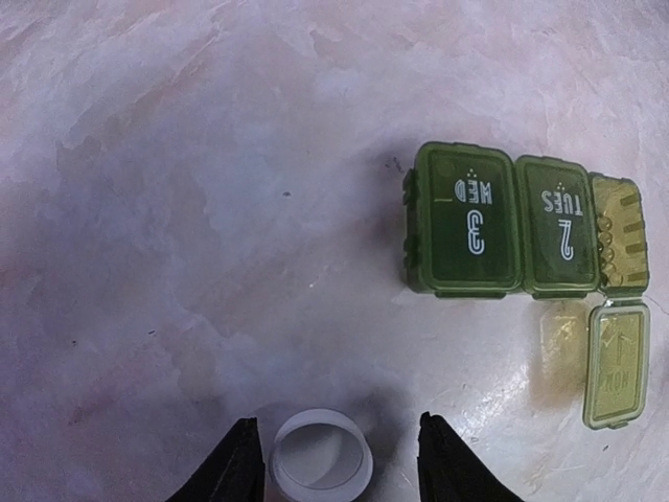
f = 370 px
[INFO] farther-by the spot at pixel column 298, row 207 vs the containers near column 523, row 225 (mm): 23
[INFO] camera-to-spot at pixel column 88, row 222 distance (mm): 110
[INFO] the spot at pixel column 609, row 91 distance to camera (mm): 130
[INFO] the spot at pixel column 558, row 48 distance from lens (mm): 132
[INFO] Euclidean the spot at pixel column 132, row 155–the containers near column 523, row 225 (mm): 128
